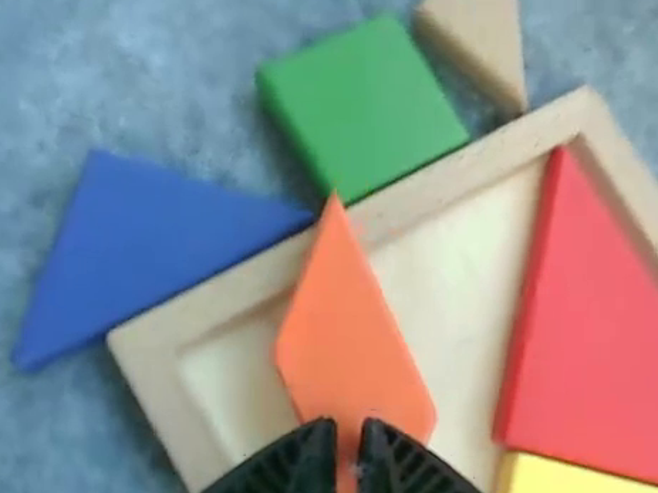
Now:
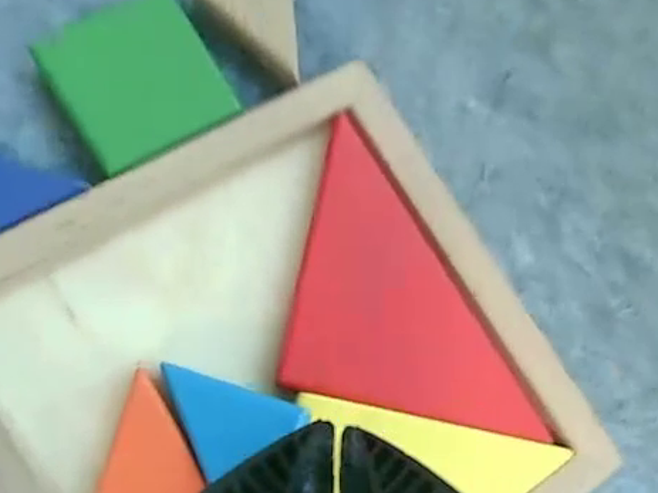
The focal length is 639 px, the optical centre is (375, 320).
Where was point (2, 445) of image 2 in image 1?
out of view
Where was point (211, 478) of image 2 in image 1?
out of view
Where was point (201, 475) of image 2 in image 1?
out of view
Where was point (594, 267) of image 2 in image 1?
out of view
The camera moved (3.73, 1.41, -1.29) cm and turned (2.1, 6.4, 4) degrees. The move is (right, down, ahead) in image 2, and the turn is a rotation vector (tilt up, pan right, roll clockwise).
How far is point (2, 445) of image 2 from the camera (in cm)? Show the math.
Same point in image 1: out of view, so can't triangulate
Depth ~ 12.8 cm
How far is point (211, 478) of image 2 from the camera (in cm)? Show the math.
Same point in image 1: out of view, so can't triangulate
Depth ~ 13.3 cm
